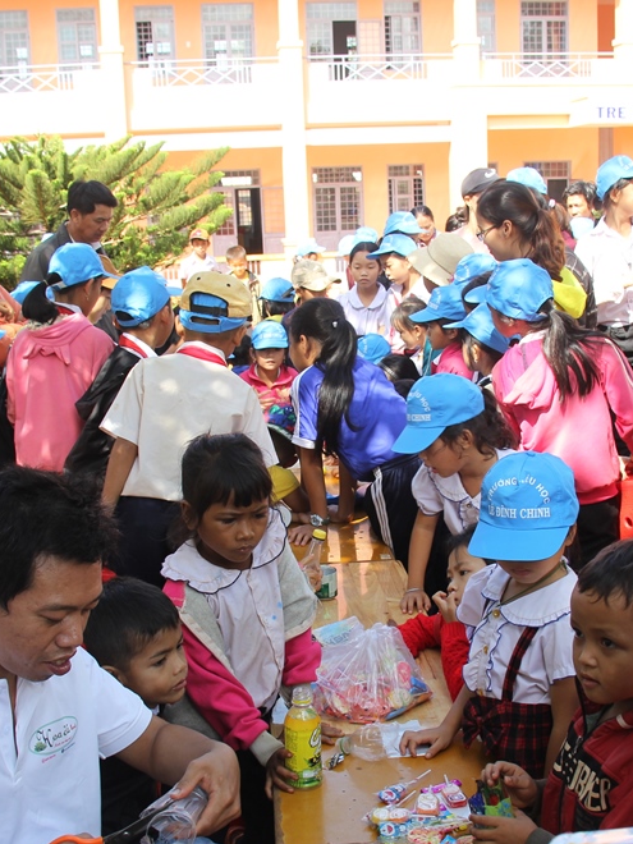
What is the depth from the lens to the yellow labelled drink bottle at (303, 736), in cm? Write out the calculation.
Edge pixels: (303, 684), (303, 788)
True span parallel to the image plane ≈ 26.2 cm
Apparent span = 788 − 684 = 104 px
Focal length ≈ 990 px
Depth = focal length × true span / apparent span = 990 × 26.2 / 104 = 249.4 cm
